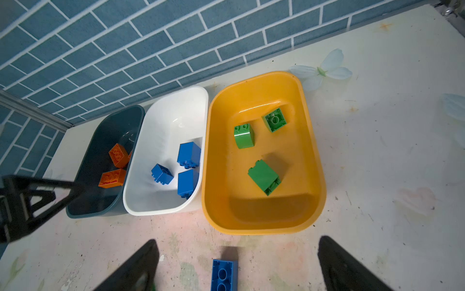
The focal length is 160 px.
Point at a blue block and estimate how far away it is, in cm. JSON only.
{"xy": [162, 174], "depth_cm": 33.0}
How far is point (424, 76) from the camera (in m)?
0.267
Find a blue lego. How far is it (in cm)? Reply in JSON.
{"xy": [225, 268], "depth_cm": 23.4}
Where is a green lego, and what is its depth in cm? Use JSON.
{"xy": [262, 174], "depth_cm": 25.4}
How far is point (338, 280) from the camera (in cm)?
7.6
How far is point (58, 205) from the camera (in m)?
0.186
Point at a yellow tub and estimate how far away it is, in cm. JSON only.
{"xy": [239, 210], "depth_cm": 27.7}
